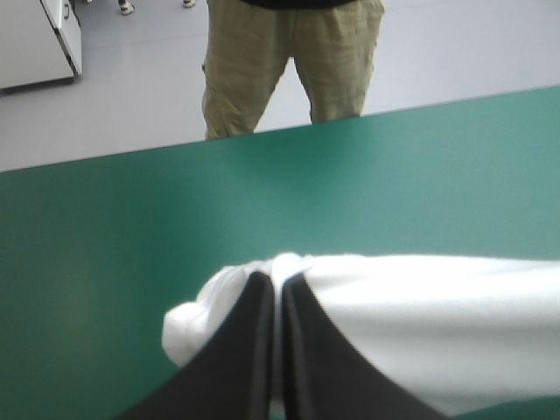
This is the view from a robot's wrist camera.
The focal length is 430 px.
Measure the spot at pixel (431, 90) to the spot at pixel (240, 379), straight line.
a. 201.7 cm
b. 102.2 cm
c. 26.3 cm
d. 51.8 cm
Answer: a
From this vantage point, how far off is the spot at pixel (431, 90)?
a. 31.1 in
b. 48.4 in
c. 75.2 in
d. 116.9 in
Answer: c
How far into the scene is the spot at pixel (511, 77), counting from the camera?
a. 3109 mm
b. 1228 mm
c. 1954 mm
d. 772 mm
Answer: c
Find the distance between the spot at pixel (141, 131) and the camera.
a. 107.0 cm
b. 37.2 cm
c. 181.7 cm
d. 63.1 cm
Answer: c
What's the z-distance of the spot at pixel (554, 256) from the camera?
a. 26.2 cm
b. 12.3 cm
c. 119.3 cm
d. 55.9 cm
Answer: d
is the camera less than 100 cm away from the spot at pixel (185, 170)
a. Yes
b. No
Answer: a
